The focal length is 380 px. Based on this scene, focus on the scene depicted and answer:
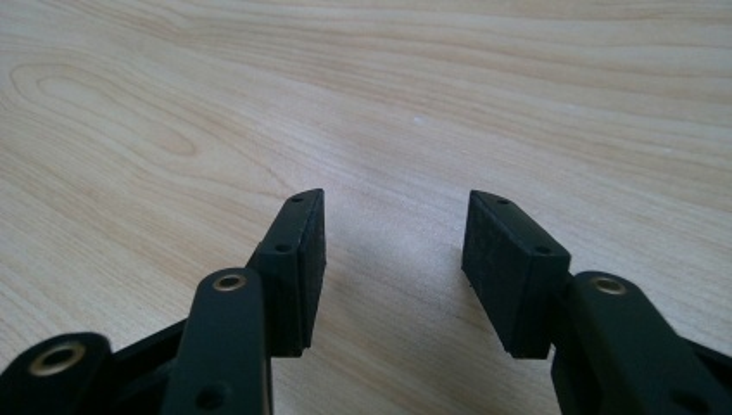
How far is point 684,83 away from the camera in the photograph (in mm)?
134

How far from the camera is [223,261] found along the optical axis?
0.121 meters

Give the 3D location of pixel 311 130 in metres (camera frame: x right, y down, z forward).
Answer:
(-0.020, -0.029, 0.143)

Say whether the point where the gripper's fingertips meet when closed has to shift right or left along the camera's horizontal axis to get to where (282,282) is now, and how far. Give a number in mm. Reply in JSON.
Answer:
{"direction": "left", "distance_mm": 24}

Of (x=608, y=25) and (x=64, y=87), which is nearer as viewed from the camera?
(x=608, y=25)

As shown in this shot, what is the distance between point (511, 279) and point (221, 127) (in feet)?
0.406

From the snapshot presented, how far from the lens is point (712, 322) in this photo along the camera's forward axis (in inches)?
3.80

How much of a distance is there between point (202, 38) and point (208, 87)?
0.114 ft

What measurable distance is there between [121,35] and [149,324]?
0.154 meters

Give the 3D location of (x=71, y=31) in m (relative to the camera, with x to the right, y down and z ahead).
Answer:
(-0.154, -0.092, 0.195)

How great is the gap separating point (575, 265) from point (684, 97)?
0.079 meters

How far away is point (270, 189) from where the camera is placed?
0.132 metres

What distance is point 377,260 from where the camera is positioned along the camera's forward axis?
0.115 m

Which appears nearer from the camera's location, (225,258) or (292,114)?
(225,258)

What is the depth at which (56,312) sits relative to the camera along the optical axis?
0.391 feet

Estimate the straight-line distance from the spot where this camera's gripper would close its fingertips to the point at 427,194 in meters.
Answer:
0.020

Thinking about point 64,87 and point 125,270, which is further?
point 64,87

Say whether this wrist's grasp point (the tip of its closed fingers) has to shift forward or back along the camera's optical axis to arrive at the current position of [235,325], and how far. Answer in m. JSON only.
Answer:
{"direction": "back", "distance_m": 0.056}

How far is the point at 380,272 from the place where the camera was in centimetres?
11.3

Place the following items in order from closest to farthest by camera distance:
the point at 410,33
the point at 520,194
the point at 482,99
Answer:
the point at 520,194 < the point at 482,99 < the point at 410,33

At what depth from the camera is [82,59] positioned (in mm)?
183

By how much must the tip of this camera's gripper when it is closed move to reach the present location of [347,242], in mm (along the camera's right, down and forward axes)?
(-14, 5, 7)

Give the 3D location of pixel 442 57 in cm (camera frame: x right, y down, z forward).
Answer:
(3.2, -6.1, 15.4)

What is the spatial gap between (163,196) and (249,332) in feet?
0.335

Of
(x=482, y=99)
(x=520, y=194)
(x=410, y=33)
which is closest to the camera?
(x=520, y=194)

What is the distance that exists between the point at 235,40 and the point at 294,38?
29 mm

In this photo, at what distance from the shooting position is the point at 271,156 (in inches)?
5.49
